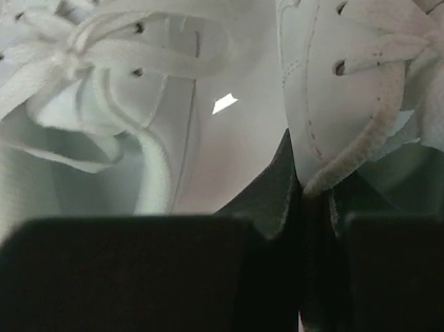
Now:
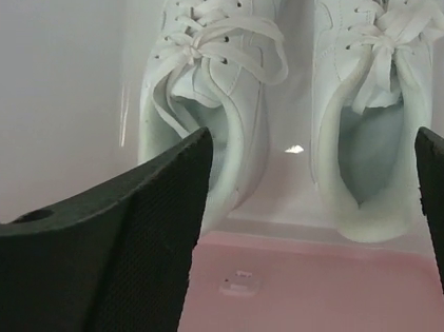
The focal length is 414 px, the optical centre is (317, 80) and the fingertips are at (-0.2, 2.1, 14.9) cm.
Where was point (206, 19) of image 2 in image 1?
out of view
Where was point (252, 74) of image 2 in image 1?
[184, 77]
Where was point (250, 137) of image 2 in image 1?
[180, 166]
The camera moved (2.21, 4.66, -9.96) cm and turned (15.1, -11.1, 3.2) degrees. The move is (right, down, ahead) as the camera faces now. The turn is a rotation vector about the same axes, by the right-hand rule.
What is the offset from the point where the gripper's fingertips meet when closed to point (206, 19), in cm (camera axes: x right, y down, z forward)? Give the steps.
In image 1: out of view, so can't triangulate
Depth by eye ≈ 24.4 cm
Right of the camera = (x − centre x) × depth ÷ focal length = (206 − 317) × 24.4 ÷ 414 = -6.5 cm
Down from the camera = (y − centre y) × depth ÷ focal length = (19 − 80) × 24.4 ÷ 414 = -3.6 cm
Offset = (right, down, depth) − fingertips = (-6.5, -3.6, 24.4) − (-0.2, 2.1, 14.9) = (-6.3, -5.7, 9.5) cm
Between the fingers? no
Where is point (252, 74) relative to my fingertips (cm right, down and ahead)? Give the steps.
In image 1: (184, 77)
Lens distortion: small
With the camera's turn undone = (184, 77) rotated by (-15.1, 11.1, -3.2) degrees = (269, 192)
Disparity in y = 192 − 74 = 118 px
Pixels from centre = 192 − 80 = 112 px
Depth = (focal length × move down − pixels from centre × move ahead) ÷ disparity = (414 × 4.66 − 112 × (-9.96)) ÷ 118 = (1929.24 − (-1115.52)) ÷ 118 = 3044.76 ÷ 118 = 25.8 cm
Right of the camera = (x − centre x) × depth ÷ focal length = (252 − 317) × 25.8 ÷ 414 = -4.1 cm
Down from the camera = (y − centre y) × depth ÷ focal length = (74 − 80) × 25.8 ÷ 414 = -0.4 cm
Offset = (right, down, depth) − fingertips = (-4.1, -0.4, 25.8) − (-0.2, 2.1, 14.9) = (-3.9, -2.5, 10.9) cm
Between the fingers? no
